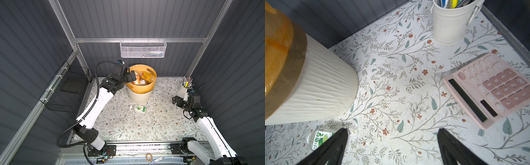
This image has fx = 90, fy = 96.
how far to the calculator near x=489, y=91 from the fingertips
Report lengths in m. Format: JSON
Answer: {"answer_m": 0.236}
